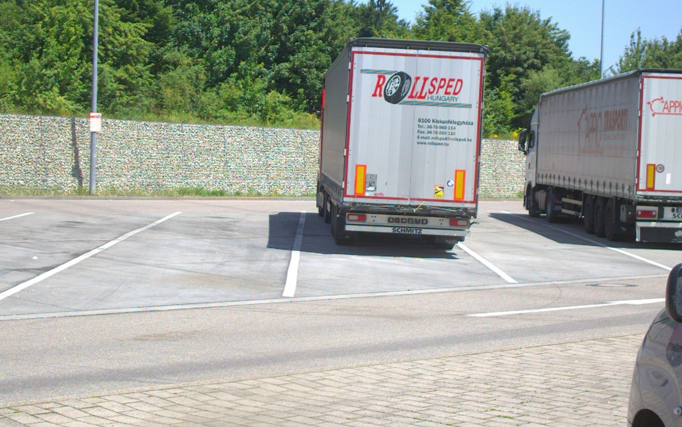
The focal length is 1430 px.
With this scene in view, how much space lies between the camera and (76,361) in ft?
38.7

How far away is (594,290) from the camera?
69.9 feet

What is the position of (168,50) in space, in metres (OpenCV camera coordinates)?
(-6.66, -6.22, 55.17)

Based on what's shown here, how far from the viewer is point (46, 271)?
2096cm

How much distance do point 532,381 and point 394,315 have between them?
632 centimetres

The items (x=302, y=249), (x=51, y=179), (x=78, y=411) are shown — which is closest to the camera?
(x=78, y=411)

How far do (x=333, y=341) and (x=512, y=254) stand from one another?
15548 millimetres

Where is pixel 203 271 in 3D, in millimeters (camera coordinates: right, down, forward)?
(-2130, 883, 22206)

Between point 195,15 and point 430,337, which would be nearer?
point 430,337

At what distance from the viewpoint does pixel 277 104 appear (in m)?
58.2

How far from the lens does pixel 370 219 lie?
26974 mm

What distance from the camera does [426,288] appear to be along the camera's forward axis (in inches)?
827

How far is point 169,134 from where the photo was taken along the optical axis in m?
50.9

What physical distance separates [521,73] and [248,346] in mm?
59769

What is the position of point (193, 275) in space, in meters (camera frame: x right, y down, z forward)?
(-2.20, 0.92, 21.40)

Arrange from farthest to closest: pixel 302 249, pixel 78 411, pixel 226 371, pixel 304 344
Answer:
pixel 302 249
pixel 304 344
pixel 226 371
pixel 78 411

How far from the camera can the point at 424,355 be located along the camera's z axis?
41.0 feet

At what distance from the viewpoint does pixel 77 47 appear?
167 feet

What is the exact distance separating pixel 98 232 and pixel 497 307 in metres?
13.4

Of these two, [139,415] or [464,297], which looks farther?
[464,297]

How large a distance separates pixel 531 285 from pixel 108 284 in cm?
679

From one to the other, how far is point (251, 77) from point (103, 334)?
1731 inches

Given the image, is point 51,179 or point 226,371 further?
point 51,179
